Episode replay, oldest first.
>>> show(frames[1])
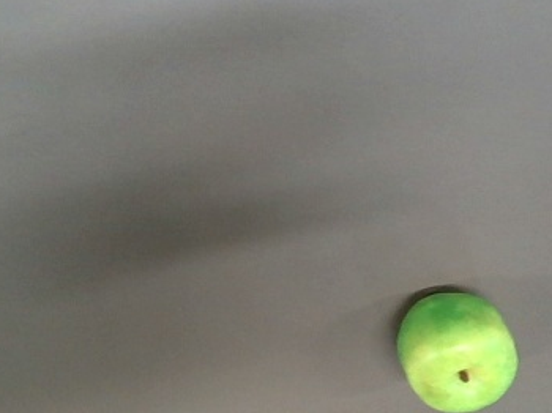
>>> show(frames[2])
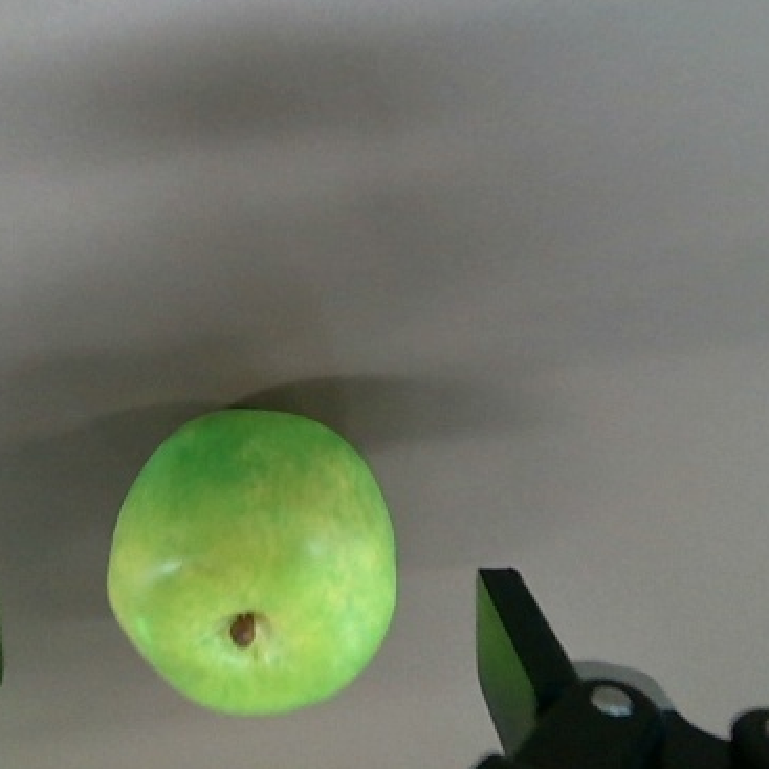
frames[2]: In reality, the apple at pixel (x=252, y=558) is 8.0 cm wide.
